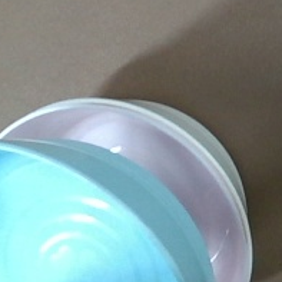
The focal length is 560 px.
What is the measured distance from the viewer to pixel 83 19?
0.256 metres

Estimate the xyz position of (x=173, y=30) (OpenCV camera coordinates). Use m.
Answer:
(0.015, -0.048, 0.243)

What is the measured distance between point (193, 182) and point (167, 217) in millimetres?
71

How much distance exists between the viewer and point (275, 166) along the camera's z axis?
0.792ft

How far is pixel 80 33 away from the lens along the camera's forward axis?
0.845ft

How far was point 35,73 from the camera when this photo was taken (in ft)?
0.883

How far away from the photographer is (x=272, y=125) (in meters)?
0.238

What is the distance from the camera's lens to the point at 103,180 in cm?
14.9

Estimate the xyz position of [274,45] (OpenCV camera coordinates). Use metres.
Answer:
(0.056, -0.041, 0.229)

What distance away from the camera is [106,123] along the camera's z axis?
0.759ft

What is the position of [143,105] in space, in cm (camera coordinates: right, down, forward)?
(0.2, -1.6, 24.3)

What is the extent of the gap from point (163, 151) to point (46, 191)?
58mm

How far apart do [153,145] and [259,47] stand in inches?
2.40

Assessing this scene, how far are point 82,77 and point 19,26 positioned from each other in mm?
37

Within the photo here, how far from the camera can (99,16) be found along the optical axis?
253mm

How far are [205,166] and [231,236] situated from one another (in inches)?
1.23

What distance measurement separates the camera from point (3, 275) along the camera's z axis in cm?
20.0
